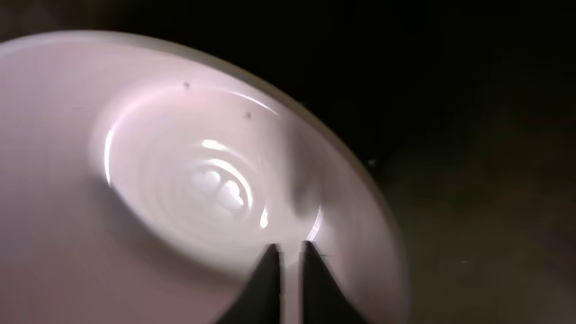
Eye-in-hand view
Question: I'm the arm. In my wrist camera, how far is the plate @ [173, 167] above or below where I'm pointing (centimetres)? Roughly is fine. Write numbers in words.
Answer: up: two centimetres

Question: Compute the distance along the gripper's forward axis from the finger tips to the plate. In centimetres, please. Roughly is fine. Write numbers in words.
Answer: three centimetres

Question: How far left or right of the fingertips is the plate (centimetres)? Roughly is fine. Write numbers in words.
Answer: left: four centimetres

